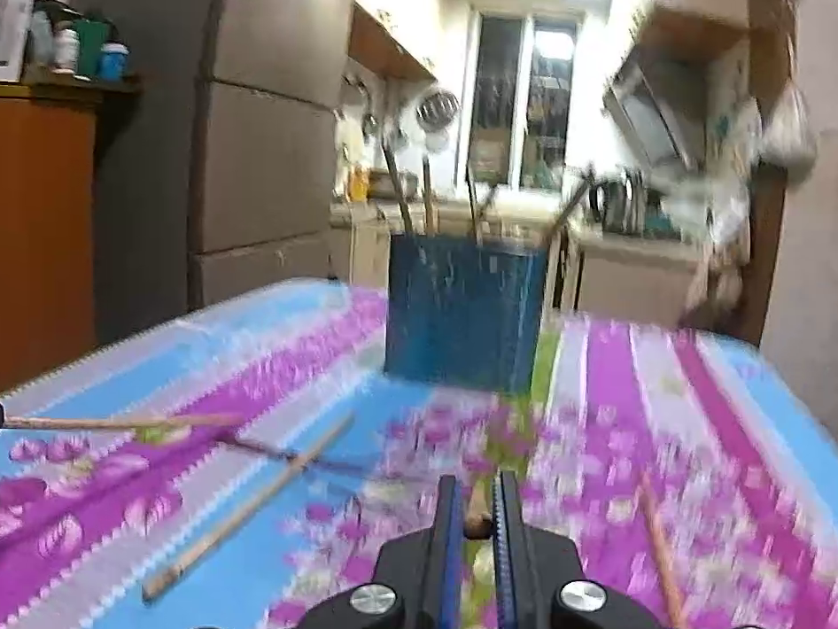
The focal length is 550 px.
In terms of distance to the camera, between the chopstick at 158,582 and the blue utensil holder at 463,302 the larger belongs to the blue utensil holder.
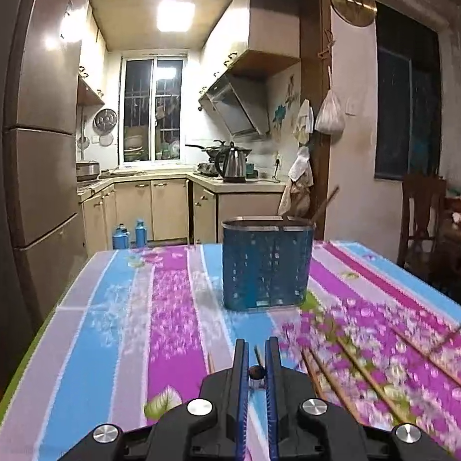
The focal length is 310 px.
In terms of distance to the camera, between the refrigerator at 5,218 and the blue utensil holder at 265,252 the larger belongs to the refrigerator.
